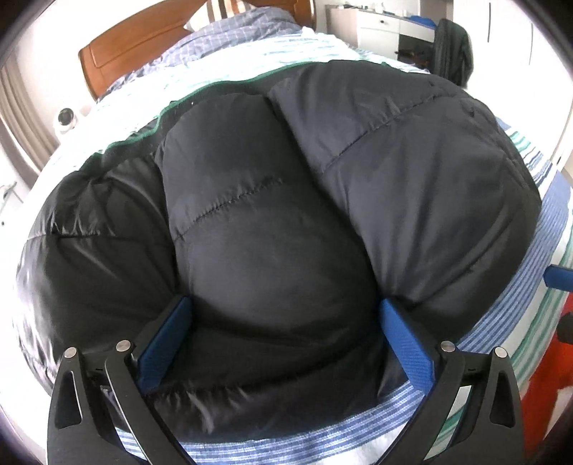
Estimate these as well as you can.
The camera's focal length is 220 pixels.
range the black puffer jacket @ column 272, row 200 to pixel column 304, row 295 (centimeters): 4.9
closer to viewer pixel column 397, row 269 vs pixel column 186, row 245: pixel column 397, row 269
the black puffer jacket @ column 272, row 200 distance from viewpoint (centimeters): 10.9
